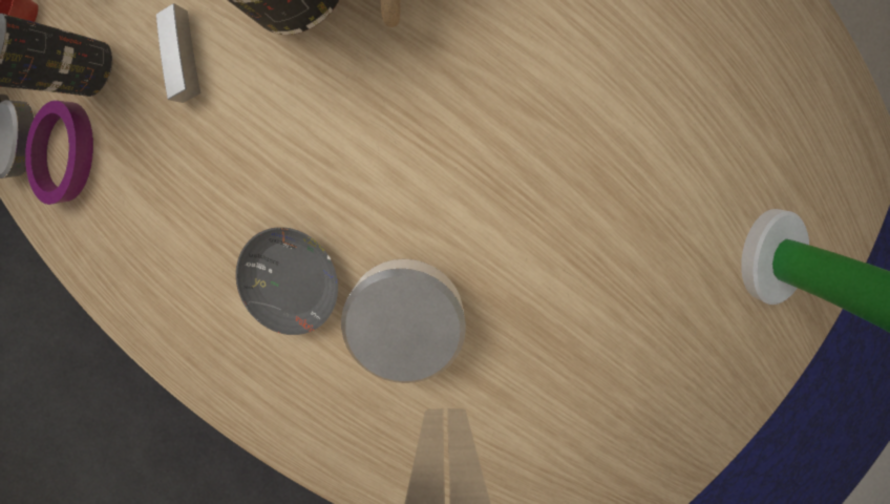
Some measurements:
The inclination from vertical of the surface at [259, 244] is 46 degrees.
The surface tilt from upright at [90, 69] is 0 degrees.
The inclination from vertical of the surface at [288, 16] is 0 degrees.
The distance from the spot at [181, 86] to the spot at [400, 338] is 24.6 cm.
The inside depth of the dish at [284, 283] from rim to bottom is 1.1 cm.
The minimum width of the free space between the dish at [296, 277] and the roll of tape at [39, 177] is 19.5 cm.
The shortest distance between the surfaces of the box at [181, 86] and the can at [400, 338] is 19.5 cm.
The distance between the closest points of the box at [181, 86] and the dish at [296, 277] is 12.4 cm.
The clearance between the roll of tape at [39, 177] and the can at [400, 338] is 28.6 cm.
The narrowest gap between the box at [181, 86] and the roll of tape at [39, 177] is 11.6 cm.
